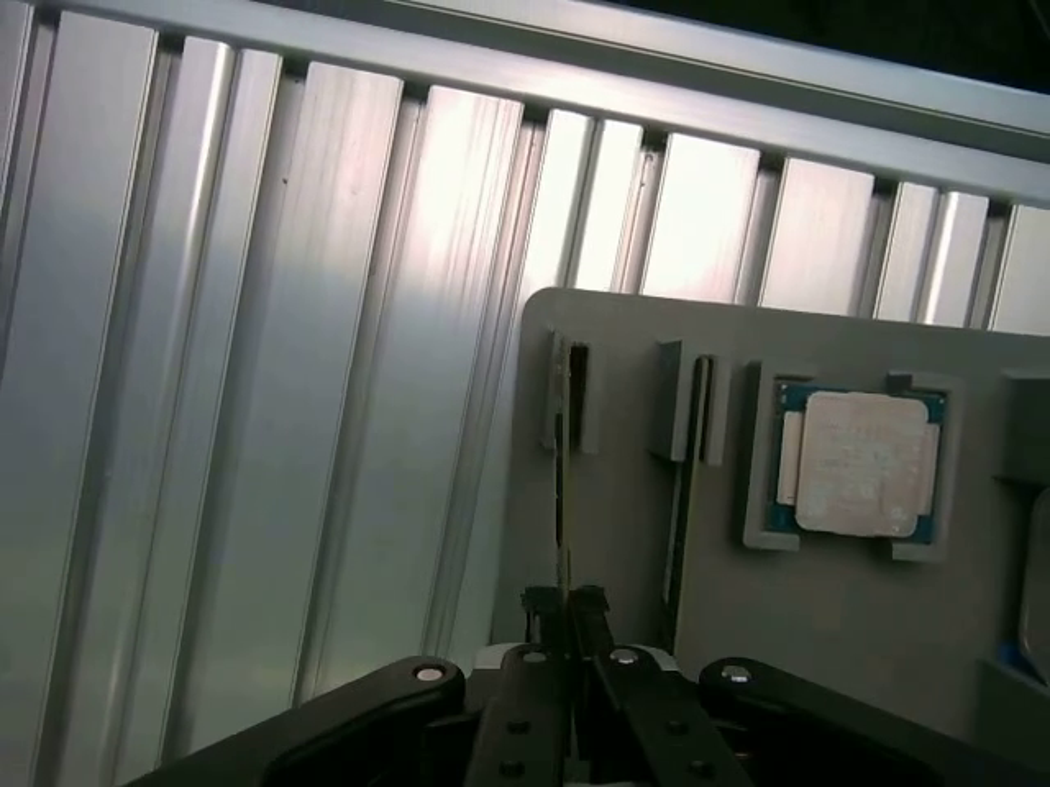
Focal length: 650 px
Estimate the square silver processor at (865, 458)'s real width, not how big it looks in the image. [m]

0.041 m

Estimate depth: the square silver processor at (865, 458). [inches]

7.7 in

